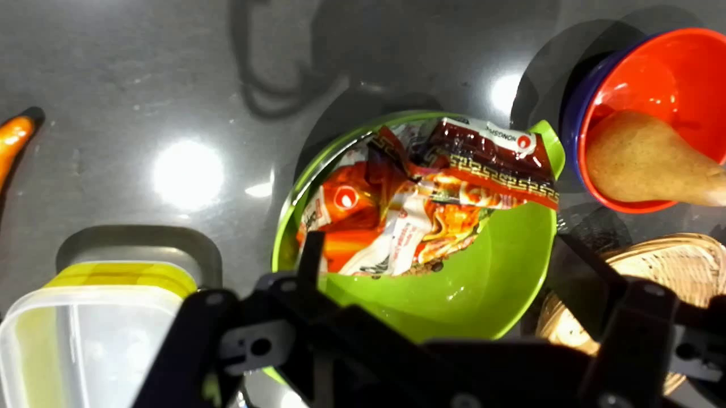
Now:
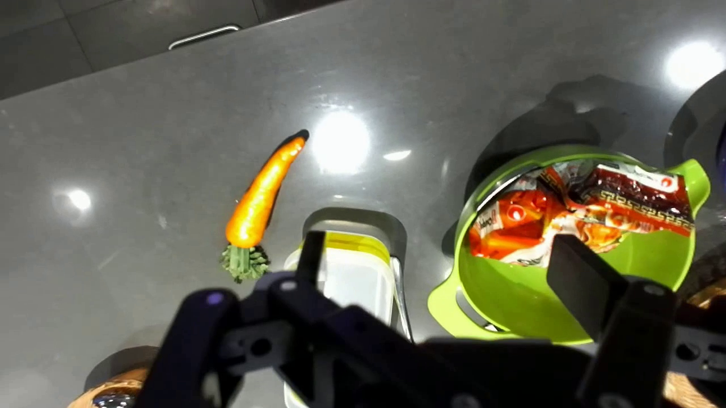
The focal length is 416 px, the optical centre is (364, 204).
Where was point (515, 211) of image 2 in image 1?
[344, 195]
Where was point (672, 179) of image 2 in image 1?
[530, 137]
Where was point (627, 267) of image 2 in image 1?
[487, 268]
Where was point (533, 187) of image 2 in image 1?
[364, 157]
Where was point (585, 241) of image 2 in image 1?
[440, 232]
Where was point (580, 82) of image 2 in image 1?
[415, 44]
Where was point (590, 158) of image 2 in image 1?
[433, 118]
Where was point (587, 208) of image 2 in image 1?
[436, 181]
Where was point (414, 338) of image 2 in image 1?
[251, 397]
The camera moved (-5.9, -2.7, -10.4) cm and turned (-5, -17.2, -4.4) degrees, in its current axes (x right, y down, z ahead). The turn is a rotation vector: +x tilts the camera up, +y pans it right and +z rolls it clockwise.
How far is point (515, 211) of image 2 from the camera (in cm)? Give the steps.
In image 1: (344, 195)
Lens distortion: small
Corrected for the turn = (344, 195) rotated by (5, 17.2, 4.4) degrees = (474, 161)
Parallax in y = 161 − 211 = -50 px
Pixels from centre = 161 − 204 = -43 px
Depth = (focal length × move down − pixels from centre × move ahead) / parallax = (416 × (-2.7) − (-43) × (-10.4)) / (-50) = (-1123.2 − 447.2) / (-50) = -1570.4 / (-50) = 31.4 cm
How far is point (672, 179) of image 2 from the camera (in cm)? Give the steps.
In image 1: (530, 137)
Lens distortion: small
Corrected for the turn = (530, 137) rotated by (5, 17.2, 4.4) degrees = (713, 103)
Parallax in y = 103 − 179 = -76 px
Pixels from centre = 103 − 204 = -101 px
Depth = (focal length × move down − pixels from centre × move ahead) / parallax = (416 × (-2.7) − (-101) × (-10.4)) / (-76) = (-1123.2 − 1050.4) / (-76) = -2173.6 / (-76) = 28.6 cm
